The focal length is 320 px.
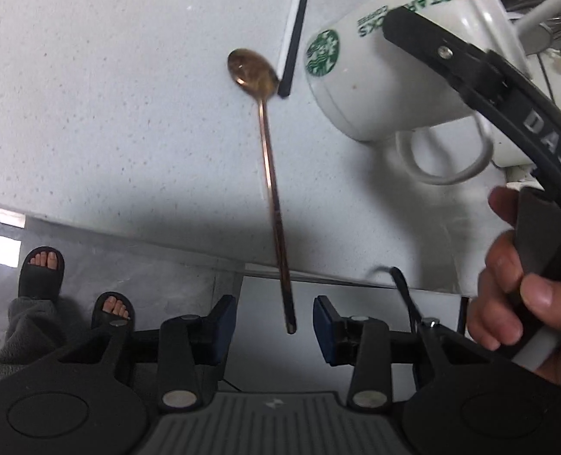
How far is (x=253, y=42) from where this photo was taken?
162 mm

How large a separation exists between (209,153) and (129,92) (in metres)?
0.046

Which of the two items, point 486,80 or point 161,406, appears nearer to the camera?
point 161,406

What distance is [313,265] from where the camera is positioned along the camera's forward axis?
175 millimetres

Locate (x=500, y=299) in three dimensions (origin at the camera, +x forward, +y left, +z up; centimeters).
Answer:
(14.1, -11.8, -3.8)

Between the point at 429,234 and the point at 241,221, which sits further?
the point at 429,234

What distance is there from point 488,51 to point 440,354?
10.7cm

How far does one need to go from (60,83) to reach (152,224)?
73 millimetres

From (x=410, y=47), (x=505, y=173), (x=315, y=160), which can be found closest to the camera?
(x=410, y=47)

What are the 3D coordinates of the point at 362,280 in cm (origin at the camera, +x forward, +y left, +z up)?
(20.1, -5.2, -3.3)

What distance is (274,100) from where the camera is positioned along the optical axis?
16.7 cm

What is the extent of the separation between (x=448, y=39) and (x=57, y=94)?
0.159m

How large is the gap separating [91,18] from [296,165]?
5.16 inches

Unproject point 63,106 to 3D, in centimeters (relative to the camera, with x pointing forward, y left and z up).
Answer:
(10.1, 8.6, 4.8)

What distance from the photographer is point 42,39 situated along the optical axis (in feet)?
0.303

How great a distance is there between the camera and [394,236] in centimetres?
22.6

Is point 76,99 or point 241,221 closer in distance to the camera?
point 76,99

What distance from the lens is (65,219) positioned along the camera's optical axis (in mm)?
102

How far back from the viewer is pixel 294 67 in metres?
0.179

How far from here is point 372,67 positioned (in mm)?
154

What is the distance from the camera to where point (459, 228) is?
31.0 cm

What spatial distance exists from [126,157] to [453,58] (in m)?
0.137

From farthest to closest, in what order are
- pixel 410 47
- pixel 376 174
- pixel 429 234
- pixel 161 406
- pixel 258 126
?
1. pixel 429 234
2. pixel 376 174
3. pixel 258 126
4. pixel 410 47
5. pixel 161 406
